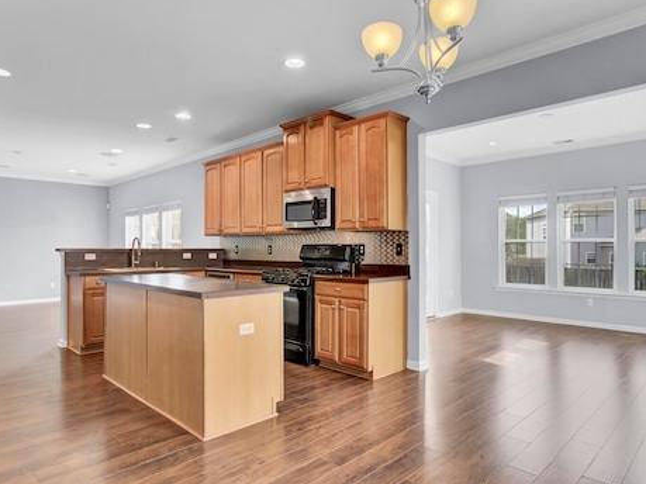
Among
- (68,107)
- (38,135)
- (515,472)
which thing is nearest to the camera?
(515,472)

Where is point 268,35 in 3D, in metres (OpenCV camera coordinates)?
(-0.41, -1.56, 3.32)

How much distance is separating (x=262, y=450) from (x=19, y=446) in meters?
1.43

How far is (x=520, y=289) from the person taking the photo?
7002 mm

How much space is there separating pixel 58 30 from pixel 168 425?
9.59ft

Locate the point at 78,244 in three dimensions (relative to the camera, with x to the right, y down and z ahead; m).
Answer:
(-5.75, 0.05, 10.39)

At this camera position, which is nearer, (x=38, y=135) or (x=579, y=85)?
(x=579, y=85)

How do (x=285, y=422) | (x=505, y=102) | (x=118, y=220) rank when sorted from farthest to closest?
(x=118, y=220) > (x=505, y=102) > (x=285, y=422)

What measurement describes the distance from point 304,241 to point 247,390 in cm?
292

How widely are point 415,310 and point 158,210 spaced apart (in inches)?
257

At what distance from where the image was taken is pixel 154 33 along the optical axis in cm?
328

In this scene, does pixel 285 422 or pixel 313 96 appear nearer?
pixel 285 422

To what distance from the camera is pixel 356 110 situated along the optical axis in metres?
4.82

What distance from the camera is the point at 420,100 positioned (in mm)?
4219

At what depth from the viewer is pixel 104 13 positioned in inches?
118

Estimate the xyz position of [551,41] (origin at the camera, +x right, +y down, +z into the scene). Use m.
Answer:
(1.73, -1.52, 3.27)

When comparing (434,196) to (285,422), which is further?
(434,196)

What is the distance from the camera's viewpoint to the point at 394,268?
4.41 m

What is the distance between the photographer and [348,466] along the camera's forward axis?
232cm

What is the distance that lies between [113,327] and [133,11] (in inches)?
98.1

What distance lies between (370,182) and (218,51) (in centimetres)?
177

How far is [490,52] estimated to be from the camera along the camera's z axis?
3.52 m

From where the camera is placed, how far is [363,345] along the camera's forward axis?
388cm
